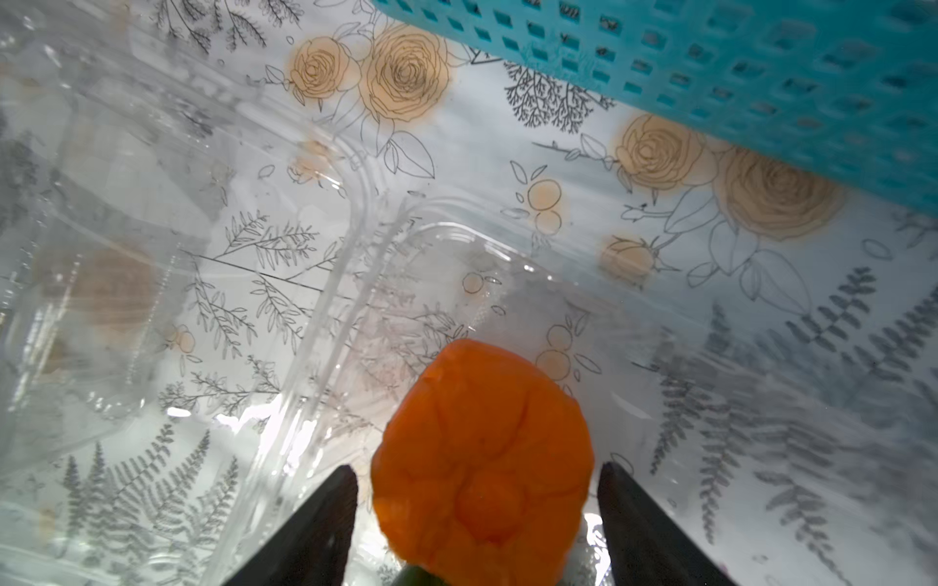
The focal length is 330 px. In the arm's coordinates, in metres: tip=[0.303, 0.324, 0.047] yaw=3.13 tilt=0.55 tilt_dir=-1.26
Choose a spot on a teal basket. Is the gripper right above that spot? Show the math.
Teal basket: at (809, 80)
Spot straight below the gripper: (475, 482)
Error right in the image ≈ 0.078 m
Error up in the image ≈ 0.094 m
Image right, in the arm's axes = (cos(yaw), sin(yaw)) = (cos(3.13), sin(3.13)) = (-1.000, 0.012)
Image up, in the arm's axes = (-sin(yaw), cos(yaw)) = (-0.012, -1.000)
Move = error right * image right + error up * image up = 0.078 * (-1.000, 0.012) + 0.094 * (-0.012, -1.000) = (-0.079, -0.093) m
Goal = tip + move = (0.303, 0.324) + (-0.079, -0.093) = (0.224, 0.231) m
Distance to move = sqrt((-0.079)^2 + (-0.093)^2) = 0.122 m
Lined up (within 0.02 m)? 0.122 >= 0.02, so no
